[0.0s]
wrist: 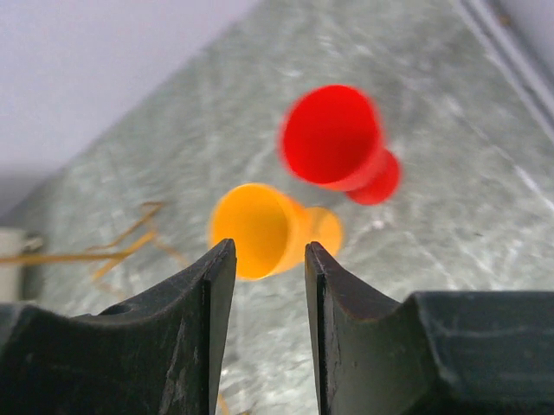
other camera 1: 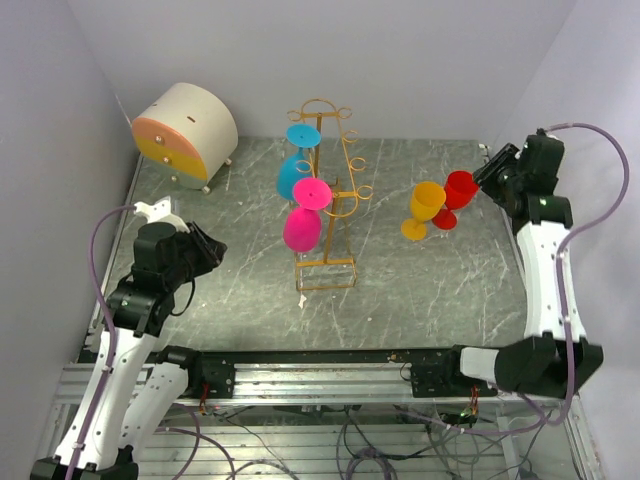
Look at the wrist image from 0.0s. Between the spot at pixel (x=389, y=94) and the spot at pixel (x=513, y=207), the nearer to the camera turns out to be the spot at pixel (x=513, y=207).
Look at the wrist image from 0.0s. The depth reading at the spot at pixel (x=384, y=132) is 417 millimetres.
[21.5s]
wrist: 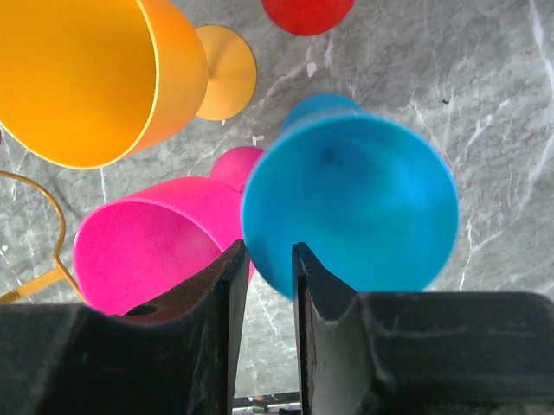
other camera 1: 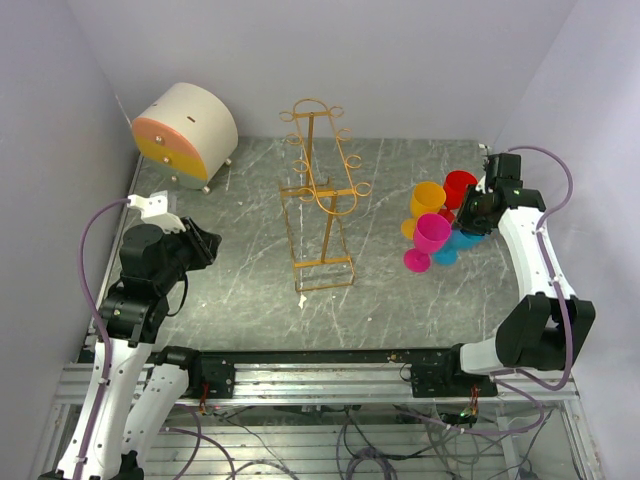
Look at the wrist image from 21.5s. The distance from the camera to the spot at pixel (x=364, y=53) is 259 millimetres.
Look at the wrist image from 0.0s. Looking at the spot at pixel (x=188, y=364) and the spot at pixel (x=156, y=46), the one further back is the spot at pixel (x=156, y=46).
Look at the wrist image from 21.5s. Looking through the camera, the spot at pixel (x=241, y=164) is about 301 millimetres away.
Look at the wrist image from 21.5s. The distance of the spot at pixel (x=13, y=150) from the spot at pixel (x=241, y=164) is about 243 millimetres.
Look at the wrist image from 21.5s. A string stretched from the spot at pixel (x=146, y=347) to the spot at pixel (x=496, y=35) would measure 294 millimetres.
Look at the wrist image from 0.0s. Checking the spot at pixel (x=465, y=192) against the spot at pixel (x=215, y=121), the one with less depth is the spot at pixel (x=465, y=192).
